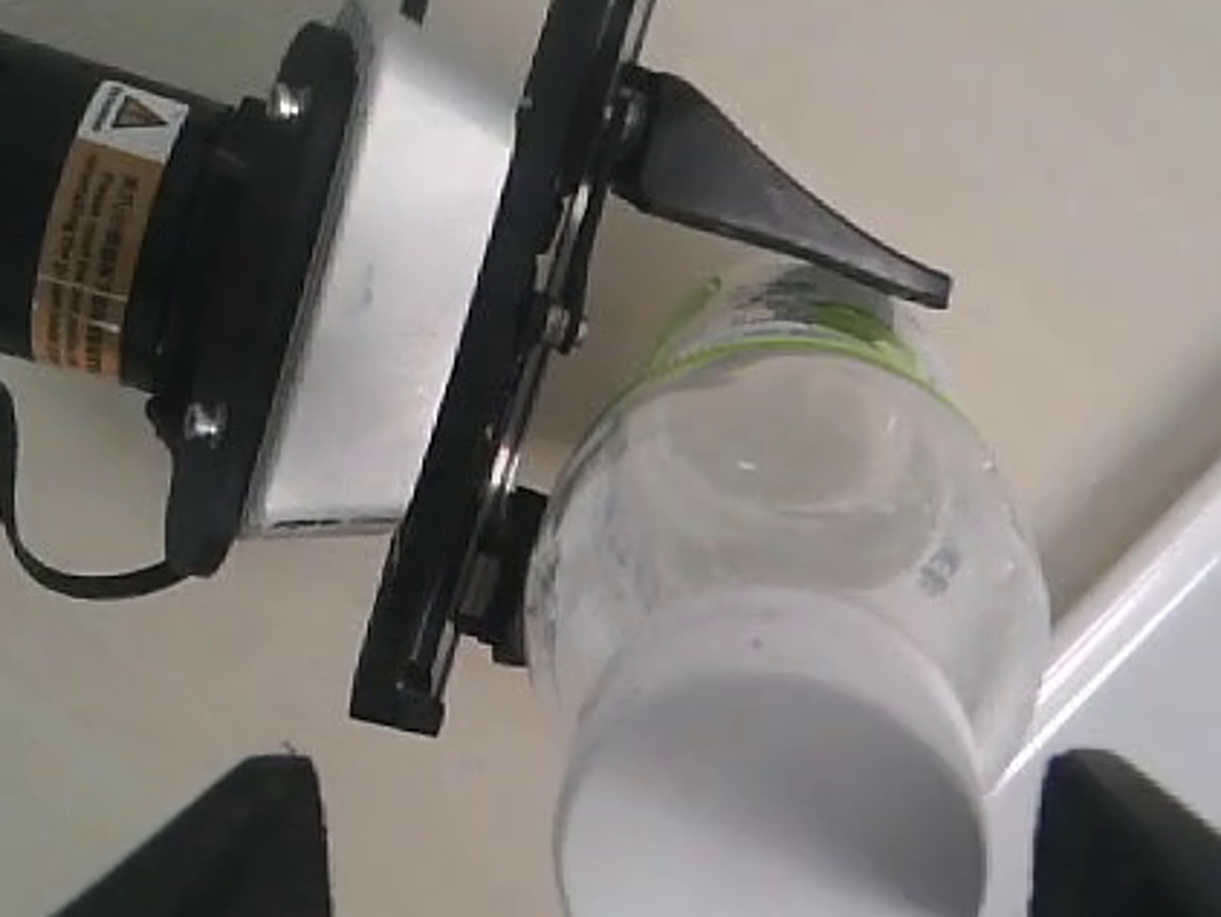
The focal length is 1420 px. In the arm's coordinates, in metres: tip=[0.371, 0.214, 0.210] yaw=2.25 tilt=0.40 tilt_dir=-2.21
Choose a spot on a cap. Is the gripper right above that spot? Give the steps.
Cap: pixel (765, 837)
Spot straight below the gripper: (690, 854)
Offset right in the picture ≈ 0.006 m
Offset up in the picture ≈ 0.001 m
Picture right, in the arm's axes = (cos(yaw), sin(yaw)) = (cos(2.25), sin(2.25)) = (-0.628, 0.778)
Picture up, in the arm's axes = (-sin(yaw), cos(yaw)) = (-0.778, -0.628)
Move = offset right × picture right + offset up × picture up = 0.006 × (-0.628, 0.778) + 0.001 × (-0.778, -0.628) = (-0.005, 0.004) m
Goal = tip + move = (0.371, 0.214) + (-0.005, 0.004) = (0.366, 0.218) m
Distance to move = √((-0.005)² + 0.004²) = 0.006 m
Lined up (within 0.02 m)? 0.006 < 0.02, so yes
